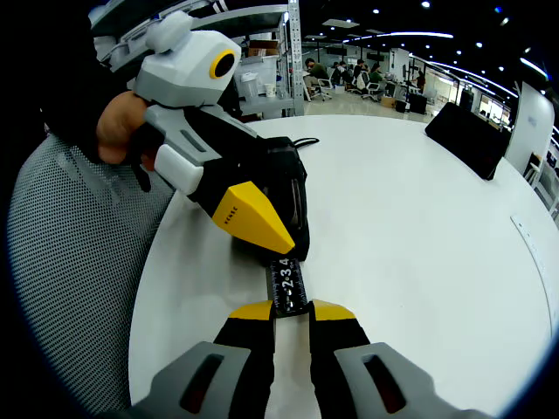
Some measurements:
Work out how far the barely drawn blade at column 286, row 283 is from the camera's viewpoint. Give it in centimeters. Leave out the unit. 11.8
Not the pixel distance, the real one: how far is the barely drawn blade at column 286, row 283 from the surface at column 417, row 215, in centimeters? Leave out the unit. 17.1
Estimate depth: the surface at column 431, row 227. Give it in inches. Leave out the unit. 6.4
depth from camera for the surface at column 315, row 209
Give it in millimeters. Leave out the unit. 197
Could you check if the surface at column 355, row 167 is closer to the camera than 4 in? No.
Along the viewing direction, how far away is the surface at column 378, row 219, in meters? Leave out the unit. 0.179
